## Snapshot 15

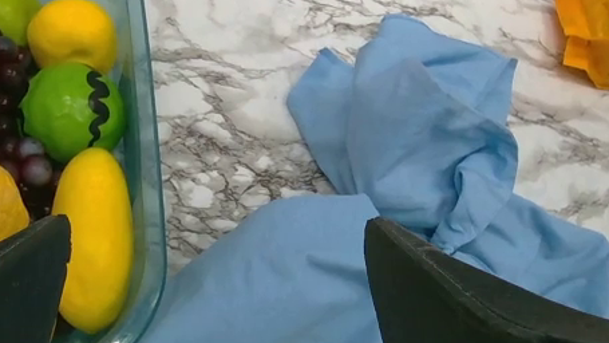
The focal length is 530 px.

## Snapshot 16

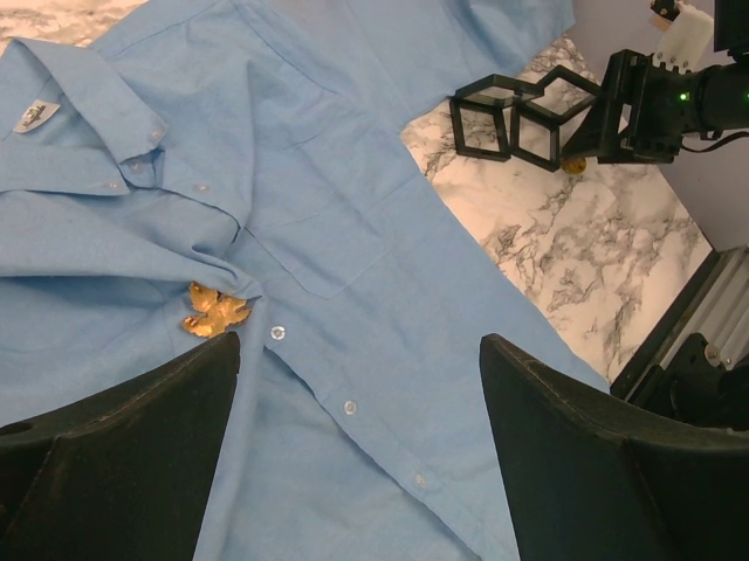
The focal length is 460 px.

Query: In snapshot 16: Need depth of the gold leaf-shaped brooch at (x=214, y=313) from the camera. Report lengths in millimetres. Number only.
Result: 306
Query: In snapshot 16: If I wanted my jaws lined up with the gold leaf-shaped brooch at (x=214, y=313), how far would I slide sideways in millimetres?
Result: 103 to the left
